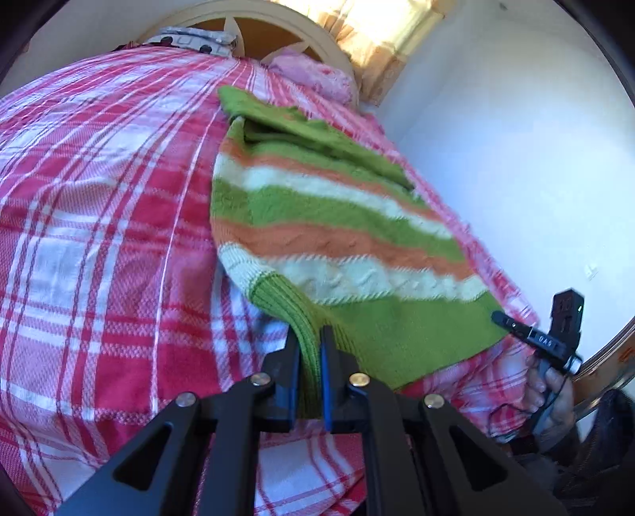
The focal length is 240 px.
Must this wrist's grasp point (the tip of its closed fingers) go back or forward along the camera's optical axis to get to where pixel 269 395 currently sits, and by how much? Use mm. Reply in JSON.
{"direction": "back", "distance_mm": 59}

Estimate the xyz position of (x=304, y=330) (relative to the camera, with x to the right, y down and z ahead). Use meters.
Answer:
(-0.002, 0.026, 0.104)

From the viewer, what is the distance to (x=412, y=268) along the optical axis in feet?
0.859

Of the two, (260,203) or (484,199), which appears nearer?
(260,203)

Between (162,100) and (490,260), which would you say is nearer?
(162,100)

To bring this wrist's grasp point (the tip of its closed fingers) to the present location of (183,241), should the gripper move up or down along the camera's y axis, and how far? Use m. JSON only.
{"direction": "up", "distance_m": 0.054}

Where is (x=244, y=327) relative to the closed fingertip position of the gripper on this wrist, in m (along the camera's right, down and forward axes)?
(-0.038, -0.001, 0.007)

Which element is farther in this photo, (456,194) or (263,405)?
(456,194)

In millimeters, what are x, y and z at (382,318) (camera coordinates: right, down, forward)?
(59, 38, 188)

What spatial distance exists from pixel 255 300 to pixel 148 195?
0.121 m

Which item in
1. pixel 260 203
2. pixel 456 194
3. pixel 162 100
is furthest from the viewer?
pixel 456 194

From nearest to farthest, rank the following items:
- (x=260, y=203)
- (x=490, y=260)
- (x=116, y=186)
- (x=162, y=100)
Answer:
(x=116, y=186), (x=260, y=203), (x=162, y=100), (x=490, y=260)

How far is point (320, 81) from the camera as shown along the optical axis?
1.173 m

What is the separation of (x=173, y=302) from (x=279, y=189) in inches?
5.74

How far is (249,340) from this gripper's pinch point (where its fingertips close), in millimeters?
35

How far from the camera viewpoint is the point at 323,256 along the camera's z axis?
0.191m

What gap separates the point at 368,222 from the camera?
0.255m

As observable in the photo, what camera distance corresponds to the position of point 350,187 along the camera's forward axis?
0.959ft

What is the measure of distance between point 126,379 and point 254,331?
0.080 meters

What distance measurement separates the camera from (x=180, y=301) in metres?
0.124

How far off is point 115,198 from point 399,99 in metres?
2.428

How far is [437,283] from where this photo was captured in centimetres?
27.2

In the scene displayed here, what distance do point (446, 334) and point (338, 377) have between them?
19.9cm

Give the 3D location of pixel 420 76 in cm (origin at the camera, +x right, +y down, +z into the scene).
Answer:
(101.9, -181.0, 153.1)

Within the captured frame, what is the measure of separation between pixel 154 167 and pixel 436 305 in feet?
1.042

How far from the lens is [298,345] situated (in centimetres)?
9.8

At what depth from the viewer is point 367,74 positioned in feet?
4.939
